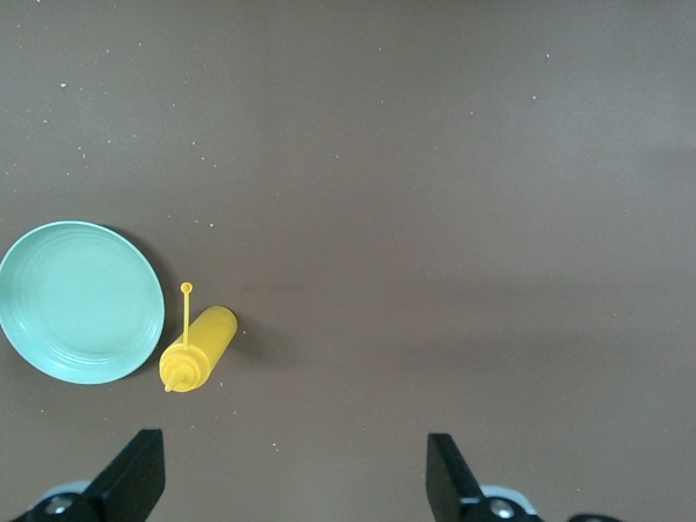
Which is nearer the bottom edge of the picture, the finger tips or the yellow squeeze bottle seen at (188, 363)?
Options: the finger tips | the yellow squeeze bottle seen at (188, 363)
the finger tips
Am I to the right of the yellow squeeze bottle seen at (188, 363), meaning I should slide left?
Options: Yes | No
Yes
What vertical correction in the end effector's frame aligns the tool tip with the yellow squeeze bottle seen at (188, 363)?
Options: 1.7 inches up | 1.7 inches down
1.7 inches down
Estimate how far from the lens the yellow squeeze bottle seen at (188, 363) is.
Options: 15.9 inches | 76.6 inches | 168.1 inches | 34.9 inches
15.9 inches
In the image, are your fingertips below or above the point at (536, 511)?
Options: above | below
above
